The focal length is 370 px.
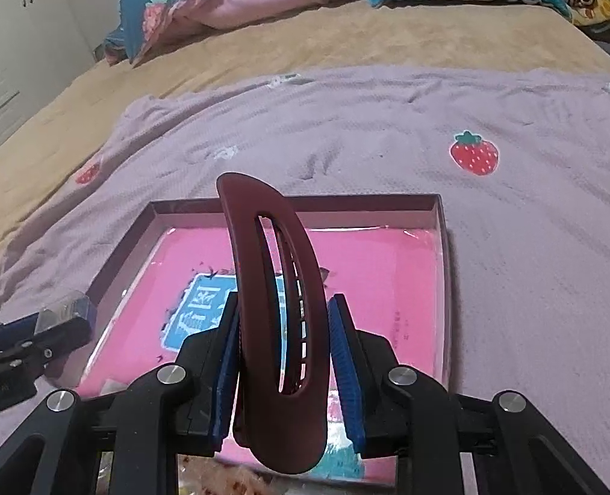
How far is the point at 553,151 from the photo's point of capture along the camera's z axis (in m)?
0.34

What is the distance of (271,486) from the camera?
0.17 metres

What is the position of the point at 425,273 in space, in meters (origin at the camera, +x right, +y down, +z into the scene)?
(0.098, 0.023, 0.289)

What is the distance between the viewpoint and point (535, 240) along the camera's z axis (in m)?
0.28

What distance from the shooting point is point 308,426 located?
107 millimetres

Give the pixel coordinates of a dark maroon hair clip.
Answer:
(274, 318)

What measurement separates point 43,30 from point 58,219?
2443mm

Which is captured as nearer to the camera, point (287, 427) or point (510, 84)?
point (287, 427)

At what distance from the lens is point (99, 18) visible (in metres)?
2.00

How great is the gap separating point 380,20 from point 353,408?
0.97m

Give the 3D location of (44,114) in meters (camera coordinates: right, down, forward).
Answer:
(-0.988, -0.486, 1.082)

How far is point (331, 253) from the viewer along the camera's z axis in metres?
0.33

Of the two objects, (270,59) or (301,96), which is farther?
(270,59)

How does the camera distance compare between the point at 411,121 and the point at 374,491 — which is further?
the point at 411,121

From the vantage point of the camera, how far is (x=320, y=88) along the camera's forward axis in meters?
0.55

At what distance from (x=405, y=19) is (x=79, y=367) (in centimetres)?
97.1

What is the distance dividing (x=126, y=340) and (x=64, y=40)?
9.184ft

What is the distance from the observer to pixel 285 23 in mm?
995
